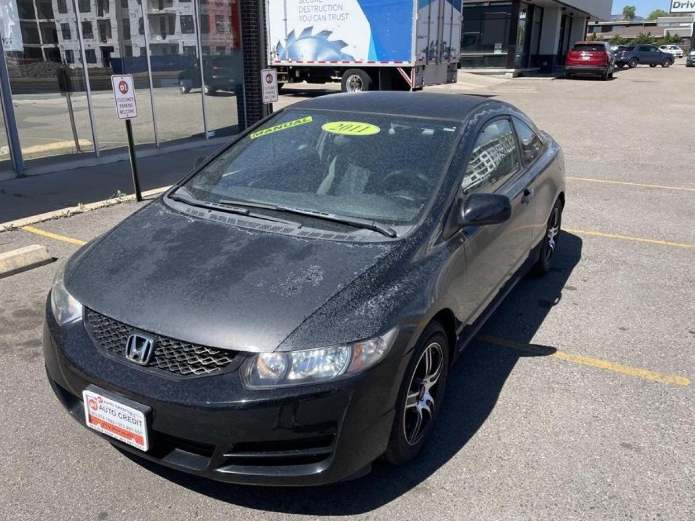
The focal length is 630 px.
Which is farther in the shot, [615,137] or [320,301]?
[615,137]

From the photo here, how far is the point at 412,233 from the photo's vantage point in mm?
3083

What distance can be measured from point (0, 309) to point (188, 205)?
199cm

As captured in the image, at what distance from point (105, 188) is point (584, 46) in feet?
102

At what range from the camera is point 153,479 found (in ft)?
9.17

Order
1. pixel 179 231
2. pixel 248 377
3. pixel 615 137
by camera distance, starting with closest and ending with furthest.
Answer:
pixel 248 377, pixel 179 231, pixel 615 137

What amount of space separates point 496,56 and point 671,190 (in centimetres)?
2782

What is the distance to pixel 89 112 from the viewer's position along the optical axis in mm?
9438

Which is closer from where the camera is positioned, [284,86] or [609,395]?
[609,395]

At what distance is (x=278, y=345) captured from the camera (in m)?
2.42

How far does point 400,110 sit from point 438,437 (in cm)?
198

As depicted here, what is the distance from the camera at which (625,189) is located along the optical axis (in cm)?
888

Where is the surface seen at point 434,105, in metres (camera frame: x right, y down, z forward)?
(0.55, -0.98, 4.02)

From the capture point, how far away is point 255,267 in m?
2.84

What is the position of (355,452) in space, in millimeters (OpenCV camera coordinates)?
(32, 770, 2514)

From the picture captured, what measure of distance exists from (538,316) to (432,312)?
6.94ft

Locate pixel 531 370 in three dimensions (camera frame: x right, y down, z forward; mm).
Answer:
(1130, 679, 3903)

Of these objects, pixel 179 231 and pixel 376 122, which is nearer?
pixel 179 231

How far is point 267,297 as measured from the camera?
2.63m

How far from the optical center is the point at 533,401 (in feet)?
11.7

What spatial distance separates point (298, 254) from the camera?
2938 mm

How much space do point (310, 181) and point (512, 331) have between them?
1.87 metres

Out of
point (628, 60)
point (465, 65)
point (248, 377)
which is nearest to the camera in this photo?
point (248, 377)
